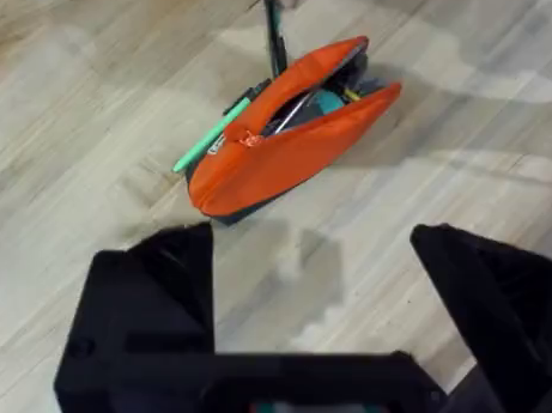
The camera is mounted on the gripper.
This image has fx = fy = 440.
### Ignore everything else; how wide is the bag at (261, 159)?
3.7in.

